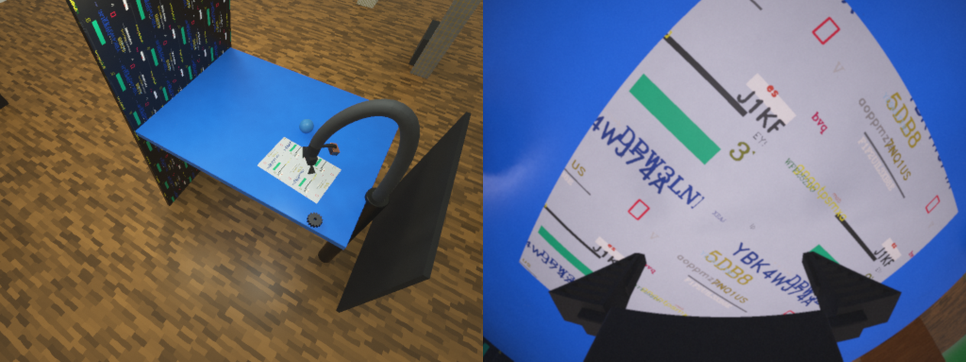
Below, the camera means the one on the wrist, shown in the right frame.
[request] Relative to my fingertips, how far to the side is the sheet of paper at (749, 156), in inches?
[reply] right: 0.5 inches
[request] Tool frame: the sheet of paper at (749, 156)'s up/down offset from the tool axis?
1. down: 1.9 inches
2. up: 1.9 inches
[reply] 2.
